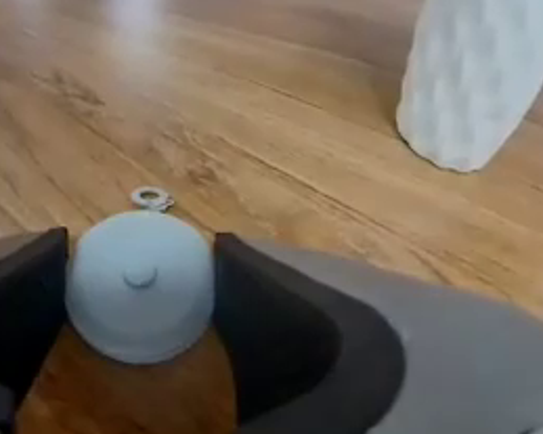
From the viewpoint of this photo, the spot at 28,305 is seven centimetres away.
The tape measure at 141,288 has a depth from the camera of ten centimetres.
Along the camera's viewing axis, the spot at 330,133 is nineteen centimetres out.
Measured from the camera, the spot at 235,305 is ten centimetres away.
